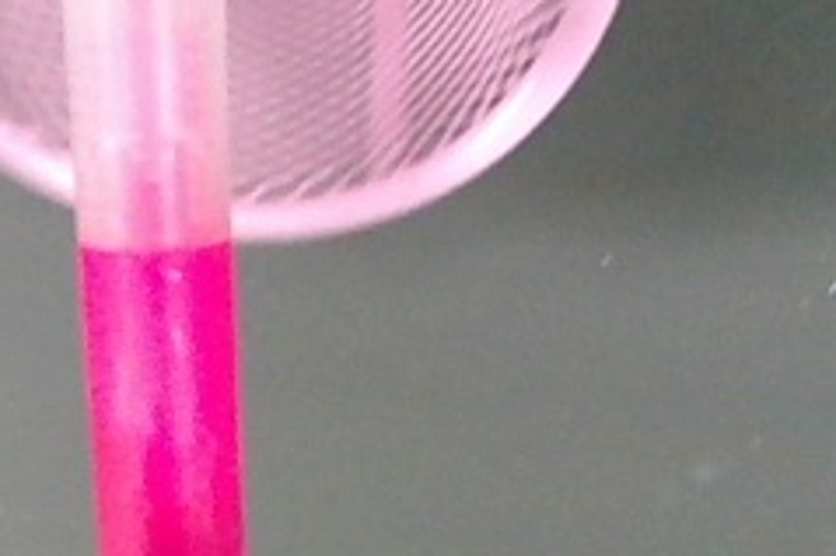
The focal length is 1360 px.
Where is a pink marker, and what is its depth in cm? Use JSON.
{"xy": [162, 456], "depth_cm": 13.2}
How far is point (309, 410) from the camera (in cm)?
35.7
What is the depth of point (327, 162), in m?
0.181
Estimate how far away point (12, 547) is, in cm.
41.5
